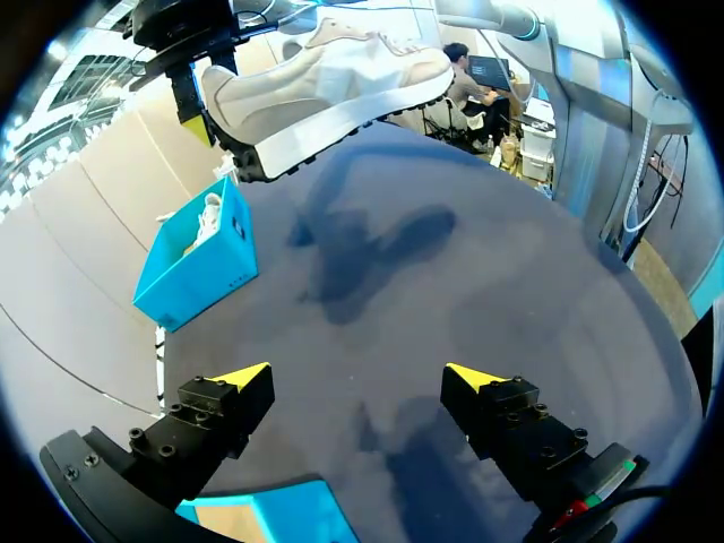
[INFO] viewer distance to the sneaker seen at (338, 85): 14.2 centimeters
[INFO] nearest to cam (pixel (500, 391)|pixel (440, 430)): pixel (500, 391)
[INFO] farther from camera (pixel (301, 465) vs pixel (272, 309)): pixel (272, 309)
